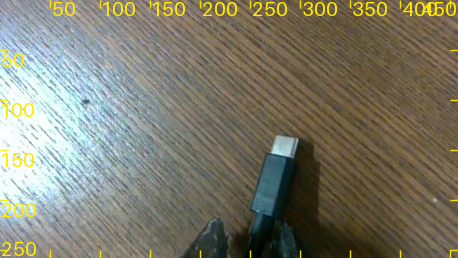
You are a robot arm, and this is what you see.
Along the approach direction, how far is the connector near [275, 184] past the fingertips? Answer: ~0.6 cm
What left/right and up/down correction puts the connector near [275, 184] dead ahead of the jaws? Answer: right by 0.7 cm and up by 1.5 cm
